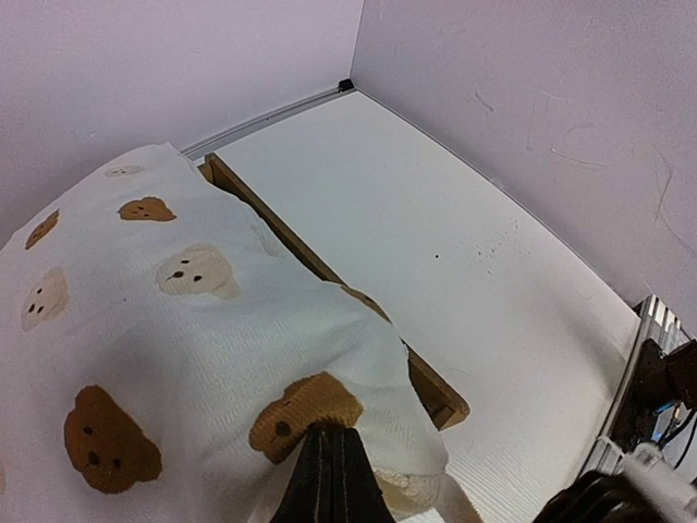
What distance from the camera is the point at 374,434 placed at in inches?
4.22

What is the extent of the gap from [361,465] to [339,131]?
62.5 cm

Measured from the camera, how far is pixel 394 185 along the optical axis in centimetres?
57.1

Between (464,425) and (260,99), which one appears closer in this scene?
(464,425)

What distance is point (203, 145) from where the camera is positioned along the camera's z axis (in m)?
0.59

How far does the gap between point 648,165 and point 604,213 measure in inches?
4.53

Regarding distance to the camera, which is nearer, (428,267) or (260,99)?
(428,267)

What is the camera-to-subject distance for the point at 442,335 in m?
0.43

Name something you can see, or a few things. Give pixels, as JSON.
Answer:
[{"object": "cushion", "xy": [207, 327]}]

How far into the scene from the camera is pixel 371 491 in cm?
6.4

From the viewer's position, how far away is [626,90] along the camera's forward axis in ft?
1.23

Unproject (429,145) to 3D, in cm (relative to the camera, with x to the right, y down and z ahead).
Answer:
(16.9, -20.2, 65.0)

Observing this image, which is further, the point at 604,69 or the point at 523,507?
the point at 604,69

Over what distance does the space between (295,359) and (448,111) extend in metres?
0.64

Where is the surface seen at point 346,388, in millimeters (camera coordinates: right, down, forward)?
(3, 42, 112)

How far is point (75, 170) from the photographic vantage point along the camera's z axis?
44.0 cm

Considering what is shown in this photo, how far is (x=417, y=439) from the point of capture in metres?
0.12

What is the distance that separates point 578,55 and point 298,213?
0.48m
